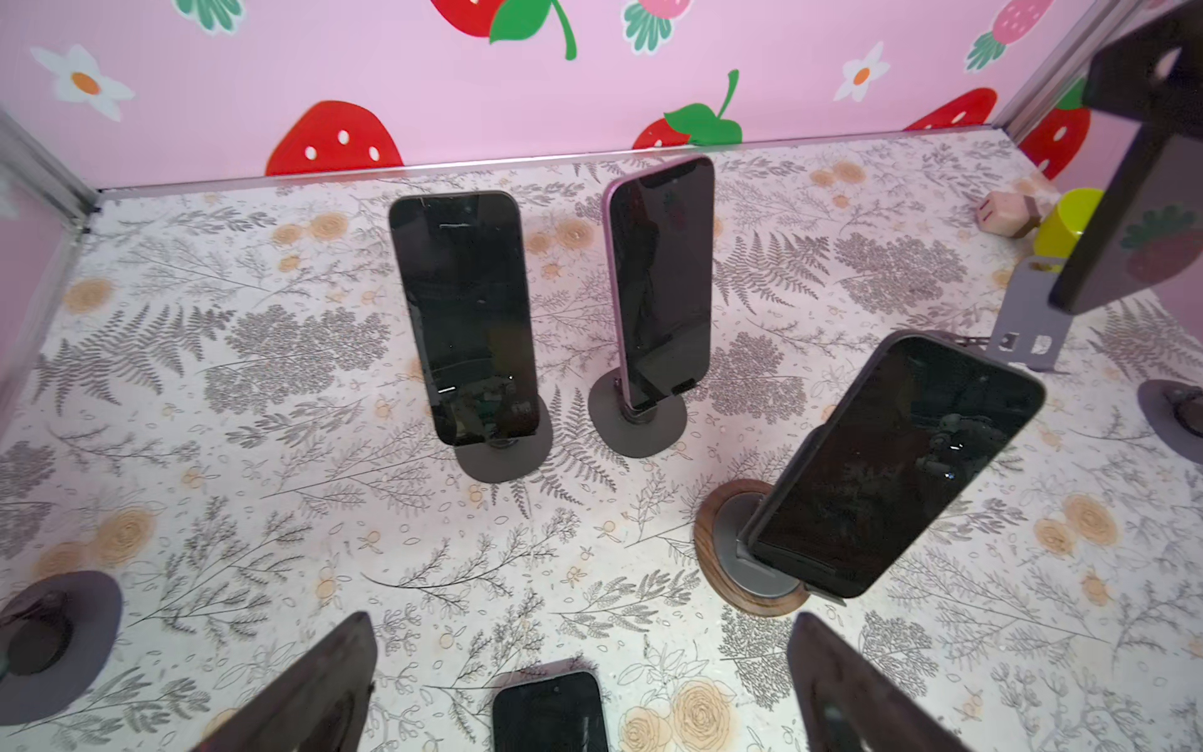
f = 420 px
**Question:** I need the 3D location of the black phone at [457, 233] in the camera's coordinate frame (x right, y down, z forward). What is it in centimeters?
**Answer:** (-7.1, -8.4, 23.4)

